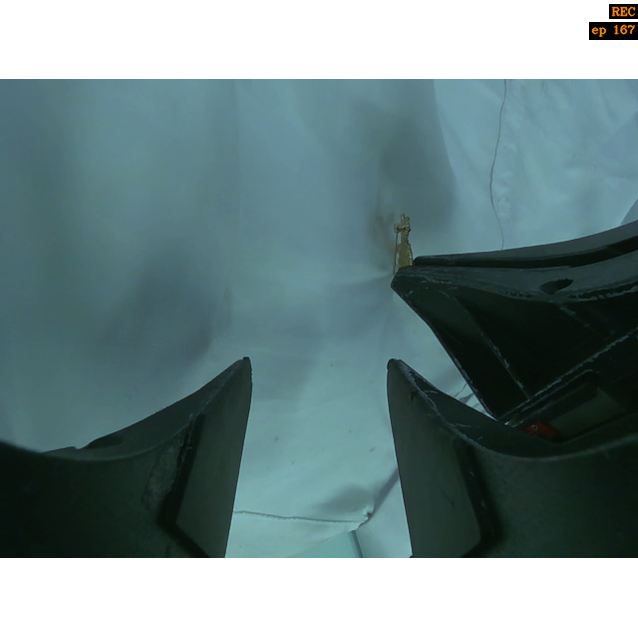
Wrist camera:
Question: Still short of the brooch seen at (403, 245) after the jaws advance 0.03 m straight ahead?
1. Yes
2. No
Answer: 1

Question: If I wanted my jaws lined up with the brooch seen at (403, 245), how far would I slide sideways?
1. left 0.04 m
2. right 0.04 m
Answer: 2

